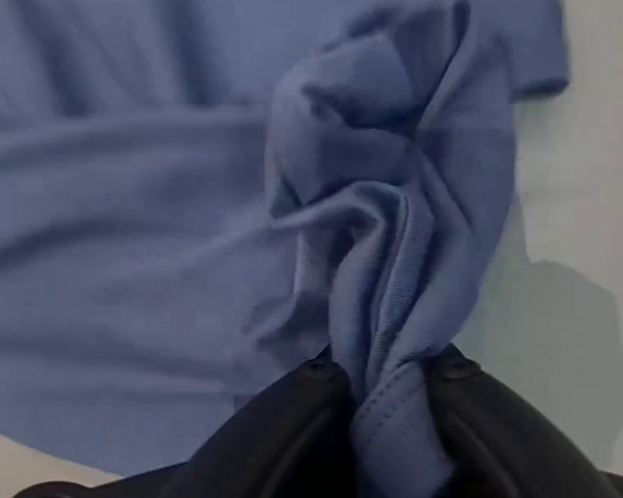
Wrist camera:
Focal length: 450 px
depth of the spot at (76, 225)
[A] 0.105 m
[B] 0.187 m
[B] 0.187 m
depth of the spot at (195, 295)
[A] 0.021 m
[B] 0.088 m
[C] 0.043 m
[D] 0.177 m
[D] 0.177 m
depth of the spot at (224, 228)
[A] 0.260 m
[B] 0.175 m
[B] 0.175 m
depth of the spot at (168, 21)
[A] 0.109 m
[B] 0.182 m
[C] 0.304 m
[B] 0.182 m
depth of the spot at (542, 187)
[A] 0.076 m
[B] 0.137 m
[B] 0.137 m
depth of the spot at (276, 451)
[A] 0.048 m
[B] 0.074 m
[B] 0.074 m
